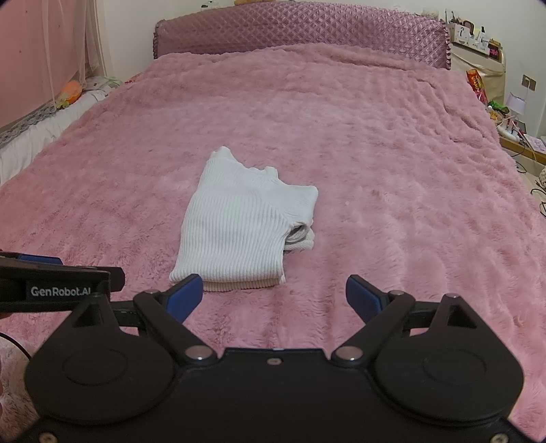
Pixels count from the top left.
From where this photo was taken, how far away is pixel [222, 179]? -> 45.5 cm
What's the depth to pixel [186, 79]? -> 104.1 cm
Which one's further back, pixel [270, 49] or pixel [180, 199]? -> pixel [270, 49]
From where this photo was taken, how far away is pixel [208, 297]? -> 31.6 cm
